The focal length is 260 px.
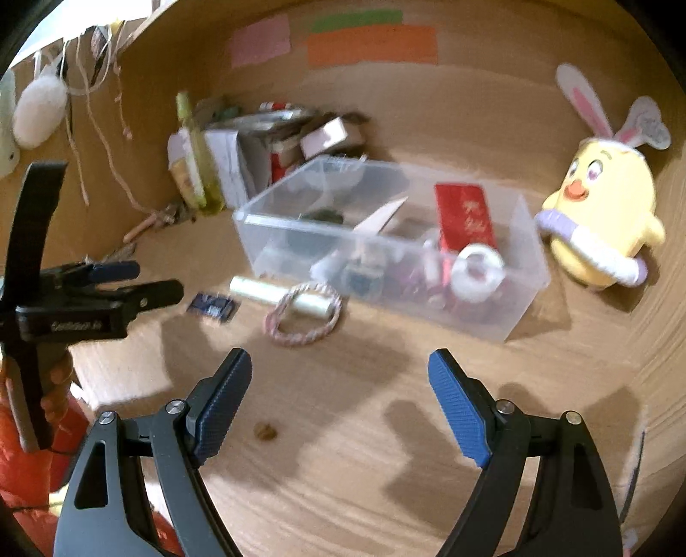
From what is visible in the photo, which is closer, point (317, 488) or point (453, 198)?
point (317, 488)

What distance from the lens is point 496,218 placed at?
0.881ft

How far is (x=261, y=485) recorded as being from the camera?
0.417 feet

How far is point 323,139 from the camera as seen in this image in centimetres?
33.8

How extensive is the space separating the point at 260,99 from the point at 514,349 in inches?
21.72

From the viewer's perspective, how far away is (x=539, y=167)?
26.9 centimetres

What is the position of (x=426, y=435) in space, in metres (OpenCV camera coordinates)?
(0.058, 0.099, 0.146)

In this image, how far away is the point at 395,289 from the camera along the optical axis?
0.671 ft

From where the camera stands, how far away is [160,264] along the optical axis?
0.32 metres

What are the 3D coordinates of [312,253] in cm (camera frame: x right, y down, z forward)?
(-2.1, -2.5, 21.7)

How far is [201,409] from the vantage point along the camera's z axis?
68mm

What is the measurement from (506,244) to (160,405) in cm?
39.4

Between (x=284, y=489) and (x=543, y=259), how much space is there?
0.23m

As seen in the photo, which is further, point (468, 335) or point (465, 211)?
point (465, 211)

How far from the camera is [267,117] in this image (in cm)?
32.0

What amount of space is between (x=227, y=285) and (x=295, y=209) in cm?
11.8

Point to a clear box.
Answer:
(506,309)

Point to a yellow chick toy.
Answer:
(600, 214)

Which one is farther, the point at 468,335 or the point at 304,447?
the point at 468,335

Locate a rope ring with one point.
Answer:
(300, 326)
